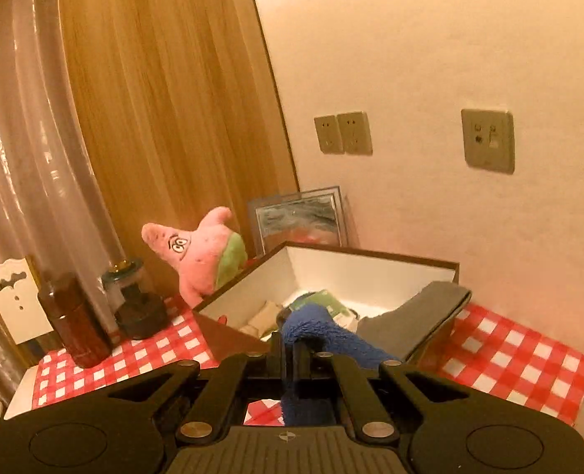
pixel column 39, row 257 depth value:
1124 mm.
pixel column 380, row 241 camera depth:
675 mm.
real distance pixel column 72, row 157 to pixel column 380, row 241:
1379 mm.
farther target (pixel column 84, row 103, pixel column 72, row 157):
Pixel column 72, row 157.
real distance pixel column 244, row 115 to pixel column 492, row 42:
601 mm.
direct distance pixel column 39, row 257–pixel column 84, row 103:
1031 mm.
